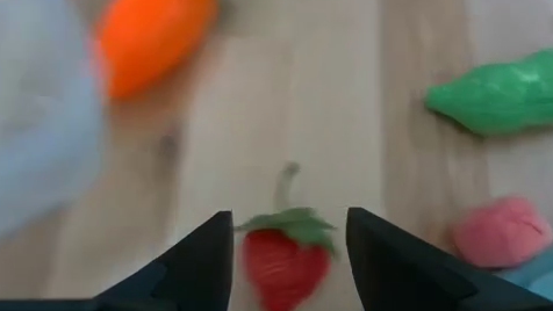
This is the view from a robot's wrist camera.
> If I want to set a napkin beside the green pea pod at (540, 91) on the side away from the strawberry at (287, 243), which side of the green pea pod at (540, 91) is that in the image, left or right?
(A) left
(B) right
B
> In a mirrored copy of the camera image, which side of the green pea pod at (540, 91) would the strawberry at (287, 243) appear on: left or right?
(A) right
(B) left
A
